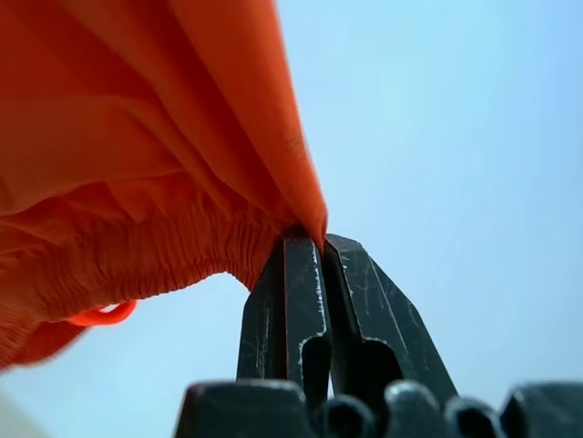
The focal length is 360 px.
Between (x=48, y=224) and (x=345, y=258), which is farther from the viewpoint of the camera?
(x=48, y=224)

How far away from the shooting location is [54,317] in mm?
130

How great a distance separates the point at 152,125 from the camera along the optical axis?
0.093 m

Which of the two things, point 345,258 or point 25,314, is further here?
point 25,314

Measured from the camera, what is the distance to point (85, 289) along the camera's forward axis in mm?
126

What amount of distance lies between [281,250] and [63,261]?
0.305 ft

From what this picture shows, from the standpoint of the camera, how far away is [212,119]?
8.4cm

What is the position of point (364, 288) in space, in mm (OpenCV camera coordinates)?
(15, 13, 68)

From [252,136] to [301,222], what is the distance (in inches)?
0.85

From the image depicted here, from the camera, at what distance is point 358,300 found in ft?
0.216

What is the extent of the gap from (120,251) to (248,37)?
0.285ft

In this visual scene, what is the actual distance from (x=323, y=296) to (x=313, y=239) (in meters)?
0.016

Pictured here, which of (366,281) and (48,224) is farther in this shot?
(48,224)

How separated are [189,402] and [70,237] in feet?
0.332

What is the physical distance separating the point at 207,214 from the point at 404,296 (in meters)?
0.064

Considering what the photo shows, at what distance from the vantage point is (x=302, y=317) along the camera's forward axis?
0.062 meters

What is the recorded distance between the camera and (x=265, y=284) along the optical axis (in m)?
0.070

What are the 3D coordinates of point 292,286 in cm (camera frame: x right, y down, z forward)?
(0.1, 1.3, 6.8)

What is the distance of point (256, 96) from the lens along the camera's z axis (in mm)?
70

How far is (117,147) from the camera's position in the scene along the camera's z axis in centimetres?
10.1

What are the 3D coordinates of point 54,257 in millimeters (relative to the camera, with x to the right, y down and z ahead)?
(-82, 14, 127)
